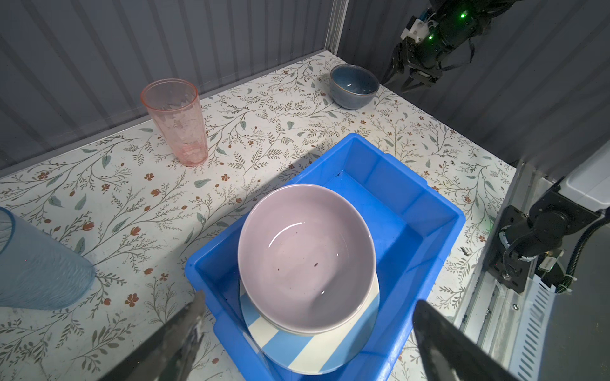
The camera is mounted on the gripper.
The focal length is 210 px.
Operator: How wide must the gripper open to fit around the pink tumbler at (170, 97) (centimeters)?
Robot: Somewhere near 7.3 cm.
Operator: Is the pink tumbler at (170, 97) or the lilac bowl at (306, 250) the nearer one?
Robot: It's the lilac bowl.
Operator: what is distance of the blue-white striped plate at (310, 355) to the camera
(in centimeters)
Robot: Approximately 26.6 cm.
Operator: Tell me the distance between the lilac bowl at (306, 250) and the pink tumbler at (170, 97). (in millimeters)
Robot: 350 mm or so.
